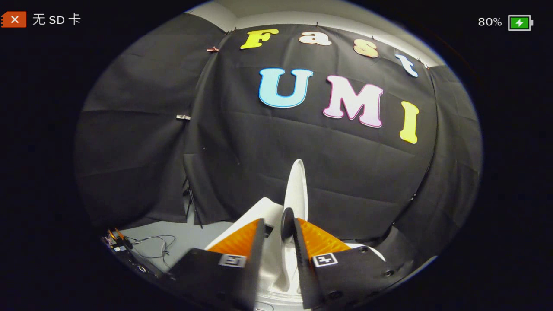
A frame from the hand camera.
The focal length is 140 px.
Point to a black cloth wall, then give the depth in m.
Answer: x=354, y=173, 0.781 m
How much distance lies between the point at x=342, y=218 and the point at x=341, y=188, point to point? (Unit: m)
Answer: 0.305 m
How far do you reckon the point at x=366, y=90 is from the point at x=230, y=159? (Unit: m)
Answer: 1.080 m
